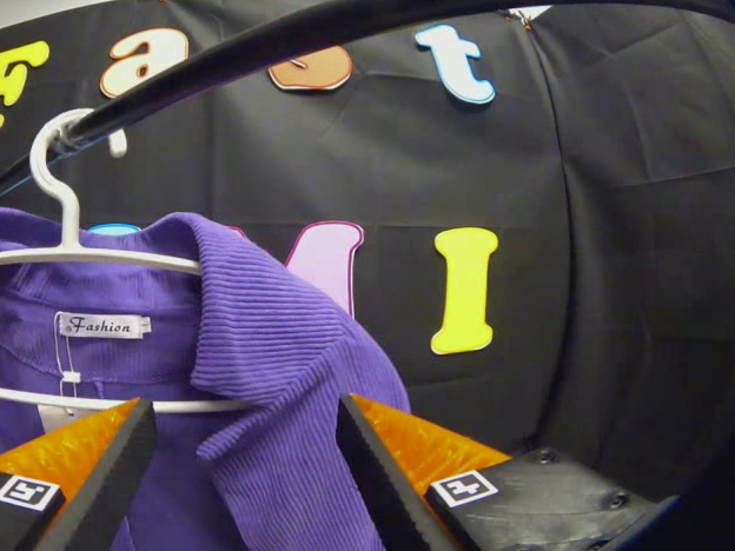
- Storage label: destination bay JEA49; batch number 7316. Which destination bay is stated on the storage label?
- Bay JEA49
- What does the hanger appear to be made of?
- The hanger appears to be made of plastic.
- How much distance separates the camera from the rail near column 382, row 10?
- 8.8 centimeters
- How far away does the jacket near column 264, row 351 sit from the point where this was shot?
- 17.7 centimeters
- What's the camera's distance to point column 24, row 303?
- 14.5 centimeters
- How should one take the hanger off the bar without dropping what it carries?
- Lift the hook upward and keep it level.
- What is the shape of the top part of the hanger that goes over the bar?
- It is curved into a hook.
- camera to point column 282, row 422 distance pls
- 18.5 centimeters
